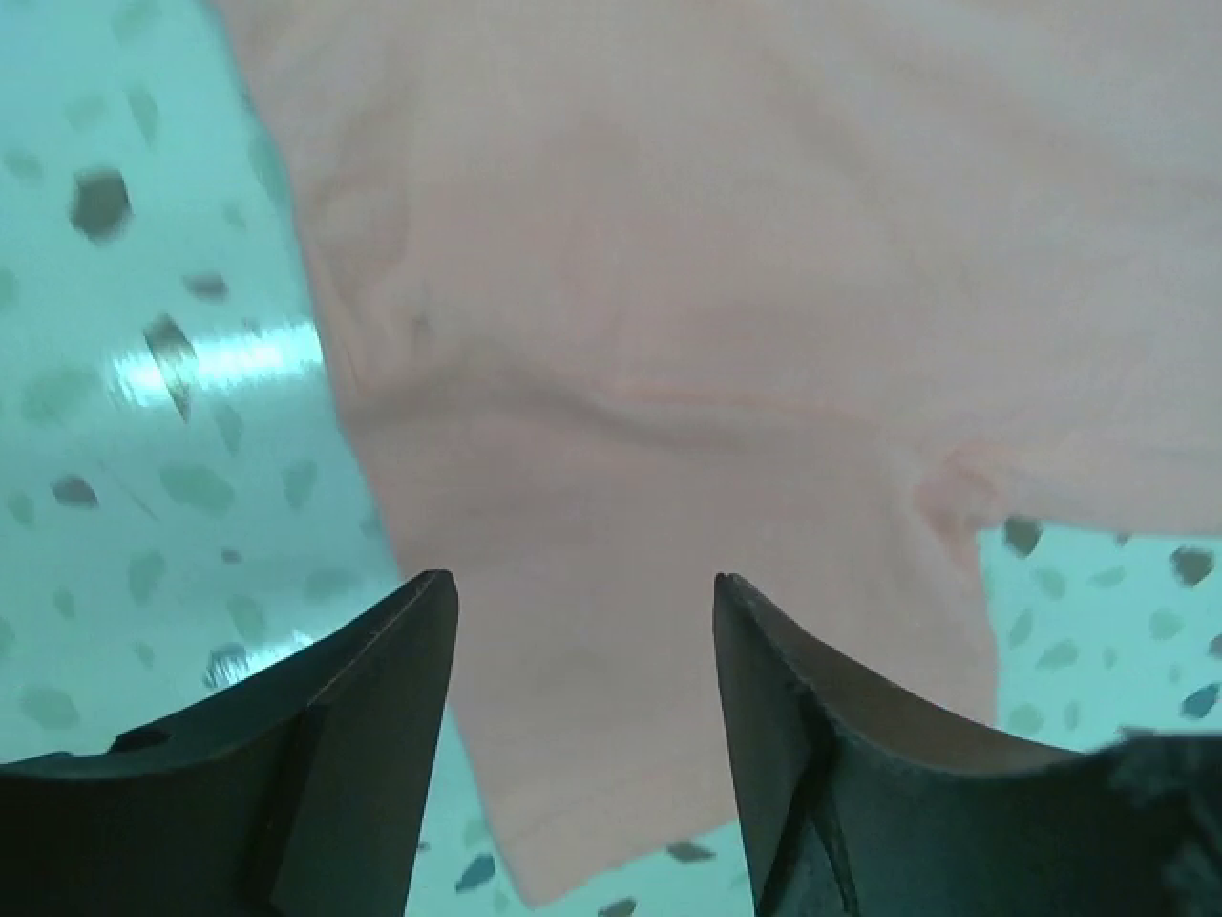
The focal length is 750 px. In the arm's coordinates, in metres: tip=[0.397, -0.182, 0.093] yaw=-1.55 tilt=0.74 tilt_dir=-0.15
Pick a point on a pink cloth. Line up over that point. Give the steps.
Pink cloth: pixel (778, 291)
Spot straight below the gripper: (552, 514)
Error right in the image ≈ 0.069 m
Error up in the image ≈ 0.069 m
Image right, in the arm's axes = (cos(yaw), sin(yaw)) = (cos(-1.55), sin(-1.55)) = (0.021, -1.000)
Image up, in the arm's axes = (-sin(yaw), cos(yaw)) = (1.000, 0.021)
Move = error right × image right + error up × image up = 0.069 × (0.021, -1.000) + 0.069 × (1.000, 0.021) = (0.070, -0.068) m
Target = tip + move = (0.397, -0.182) + (0.070, -0.068) = (0.467, -0.250) m
Length of the move = √(0.070² + (-0.068)²) = 0.098 m
Lined up before moving (within 0.02 m)? 0.098 ≥ 0.02, so no
